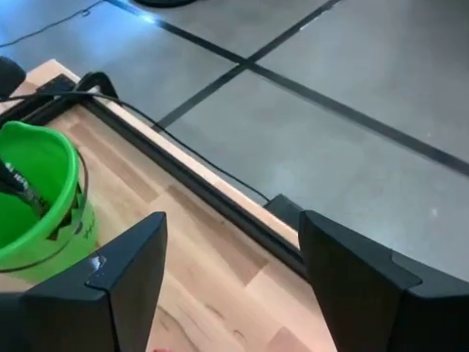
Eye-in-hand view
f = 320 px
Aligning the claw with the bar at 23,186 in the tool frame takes 212 mm to the left and 75 mm down.
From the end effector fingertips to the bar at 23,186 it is 312 mm.
